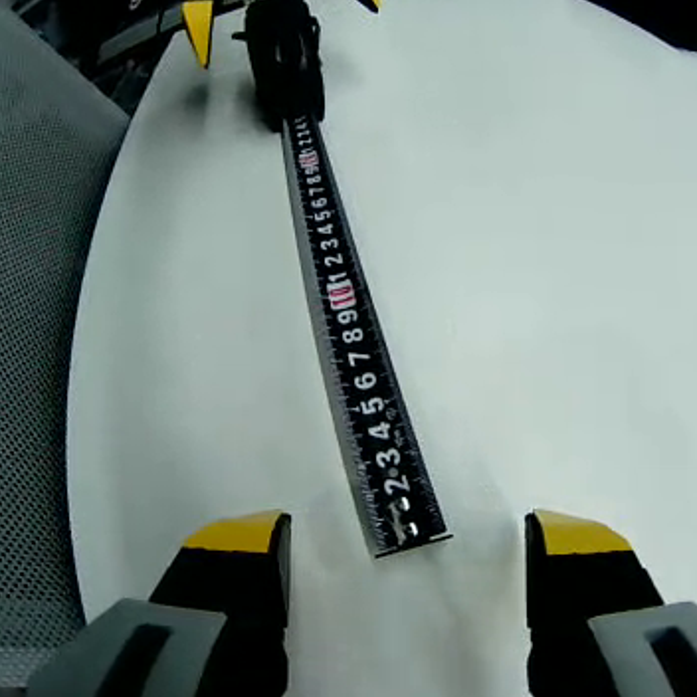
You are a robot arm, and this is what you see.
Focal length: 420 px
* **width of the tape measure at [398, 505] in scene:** 26 millimeters
